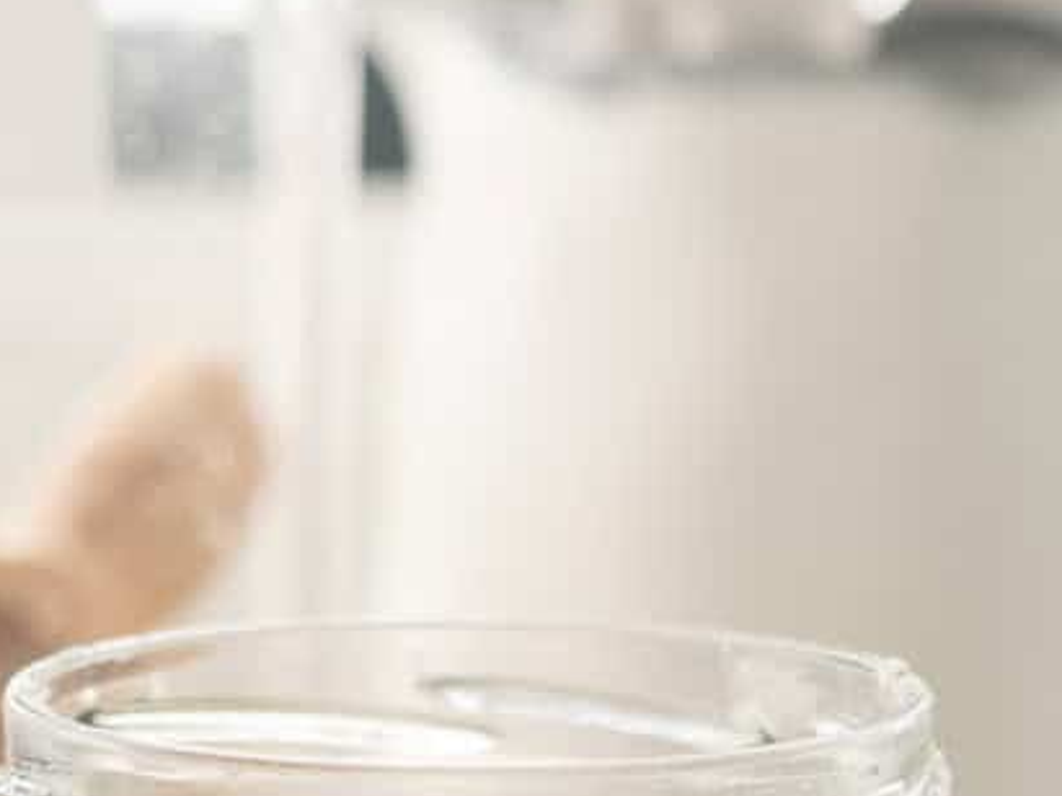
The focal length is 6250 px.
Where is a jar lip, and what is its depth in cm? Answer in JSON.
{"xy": [466, 766], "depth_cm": 51.5}
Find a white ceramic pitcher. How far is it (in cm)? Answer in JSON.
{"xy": [949, 466], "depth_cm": 73.5}
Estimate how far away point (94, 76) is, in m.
0.637
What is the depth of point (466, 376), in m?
0.755
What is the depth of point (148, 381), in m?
0.652
